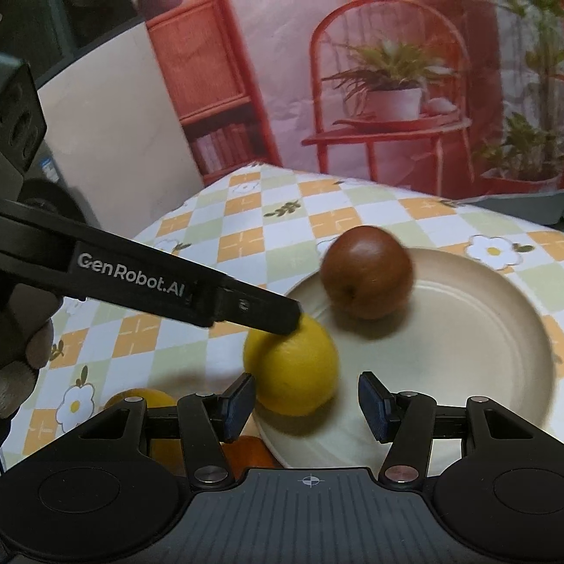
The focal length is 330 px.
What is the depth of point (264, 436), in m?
0.163
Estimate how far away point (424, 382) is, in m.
0.190
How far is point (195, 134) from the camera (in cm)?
67.6
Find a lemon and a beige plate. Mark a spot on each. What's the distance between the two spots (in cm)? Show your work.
Lemon: at (294, 371), depth ~ 14.1 cm
Beige plate: at (467, 336), depth ~ 20.4 cm
Gap across the image ~ 11.7 cm
Depth gap = 20.4 - 14.1 = 6.3 cm
Distance = sqrt(gap across the image**2 + depth gap**2) = sqrt(11.7**2 + 6.3**2) = 13.3 cm
